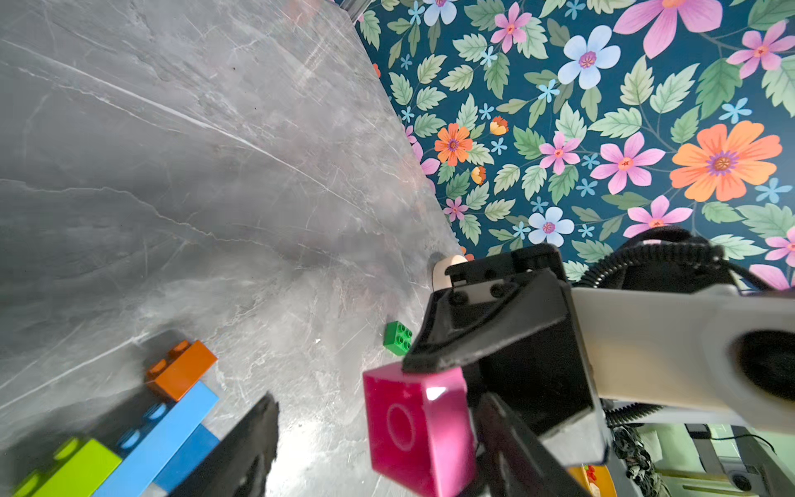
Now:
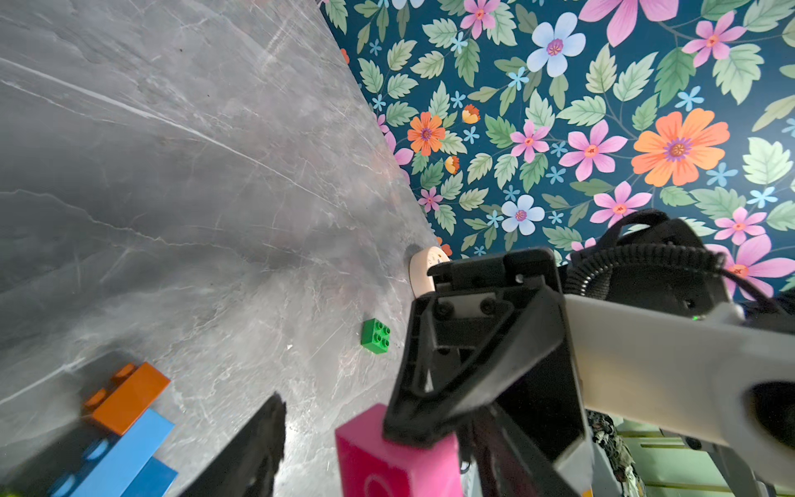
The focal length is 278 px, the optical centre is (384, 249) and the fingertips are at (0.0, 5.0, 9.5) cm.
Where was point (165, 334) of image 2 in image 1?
[211, 318]
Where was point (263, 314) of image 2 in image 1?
[296, 308]
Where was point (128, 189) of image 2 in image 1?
[187, 190]
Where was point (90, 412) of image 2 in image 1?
[152, 379]
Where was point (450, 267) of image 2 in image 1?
[466, 265]
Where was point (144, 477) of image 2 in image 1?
[193, 440]
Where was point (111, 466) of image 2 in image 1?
[167, 427]
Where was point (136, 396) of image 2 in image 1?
[190, 369]
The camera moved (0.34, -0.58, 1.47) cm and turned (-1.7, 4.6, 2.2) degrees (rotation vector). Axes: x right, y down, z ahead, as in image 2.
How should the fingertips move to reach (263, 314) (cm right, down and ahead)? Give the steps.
Match in image 1: (296, 308)
Lens distortion: small, but non-square pixels can throw off triangulation
Depth by eye ≈ 26.9 cm
Right of the camera ≈ -11.6 cm
Down from the camera ≈ 5.8 cm
Offset = (right, down, depth) − fingertips = (-11.6, 5.8, 26.9) − (0.0, 5.0, 9.5) = (-11.6, 0.8, 17.4) cm
Is that point where the fingertips would close? no
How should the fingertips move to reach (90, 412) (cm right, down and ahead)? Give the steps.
Match in image 1: (152, 379)
Lens distortion: small
Corrected for the turn = (152, 379) rotated by (1.7, -4.6, -2.2) degrees = (121, 388)
Parallax in x = 121 − 90 = 31 px
Pixels from centre = 121 − 384 = -263 px
Depth = (focal length × move right − pixels from centre × move ahead) ÷ parallax = (278 × 0.34 − (-263) × 1.47) ÷ 31 = (94.52 − (-386.61)) ÷ 31 = 481.13 ÷ 31 = 15.5 cm
Right of the camera ≈ -16.5 cm
Down from the camera ≈ 8.5 cm
Offset = (right, down, depth) − fingertips = (-16.5, 8.5, 15.5) − (0.0, 5.0, 9.5) = (-16.5, 3.5, 6.0) cm
Is that point where the fingertips would close? no
